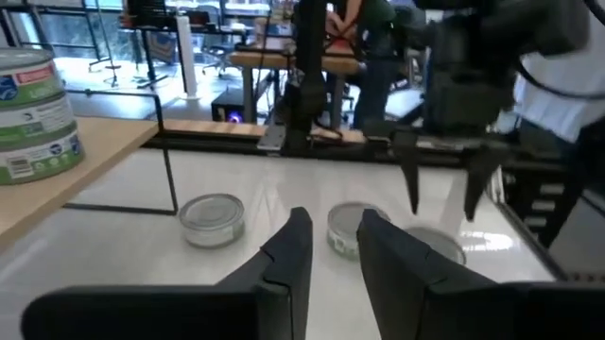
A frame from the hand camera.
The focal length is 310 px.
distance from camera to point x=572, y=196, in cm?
Point x=572, y=196 is at a depth of 63.9 cm.
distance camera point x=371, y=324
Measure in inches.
The camera is separated from point x=371, y=324 by 12.8 in.
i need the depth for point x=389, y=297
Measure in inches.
In camera coordinates, point x=389, y=297 has a depth of 3.0 in.
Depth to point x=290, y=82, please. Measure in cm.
Point x=290, y=82 is at a depth of 56.5 cm.
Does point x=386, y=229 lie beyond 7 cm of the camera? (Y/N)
Y
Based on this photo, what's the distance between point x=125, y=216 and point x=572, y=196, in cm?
The distance of point x=125, y=216 from point x=572, y=196 is about 85.9 cm.
